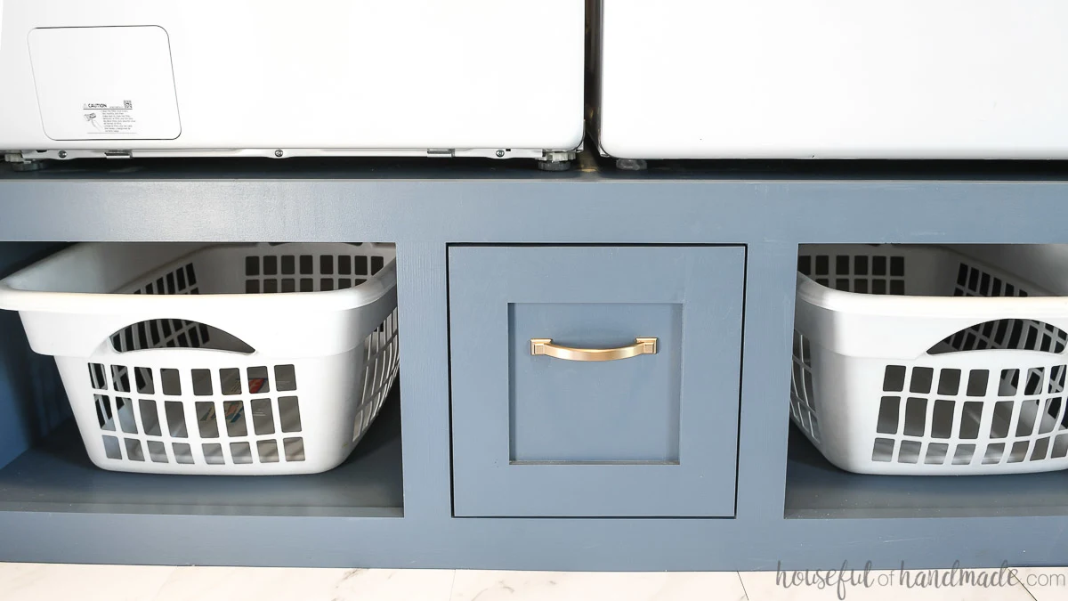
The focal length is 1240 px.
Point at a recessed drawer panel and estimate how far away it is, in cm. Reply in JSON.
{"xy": [594, 381], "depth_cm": 132.6}
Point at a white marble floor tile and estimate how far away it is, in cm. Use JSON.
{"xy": [879, 589], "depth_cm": 132.9}
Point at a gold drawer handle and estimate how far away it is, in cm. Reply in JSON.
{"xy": [593, 352], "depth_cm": 129.3}
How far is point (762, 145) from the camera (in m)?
1.282
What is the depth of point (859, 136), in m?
1.278
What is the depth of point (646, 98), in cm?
126.9
